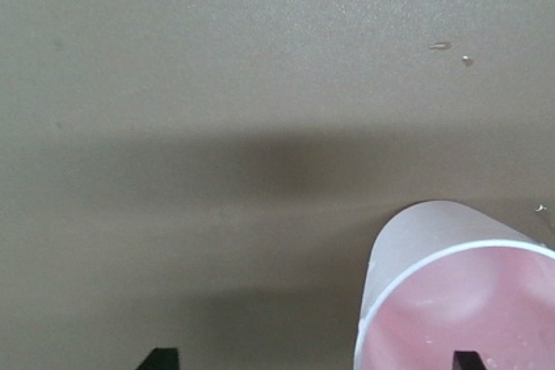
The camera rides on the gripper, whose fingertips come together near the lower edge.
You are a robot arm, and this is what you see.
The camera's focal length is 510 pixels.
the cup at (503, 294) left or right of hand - Right.
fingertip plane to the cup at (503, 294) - 1.6 in.
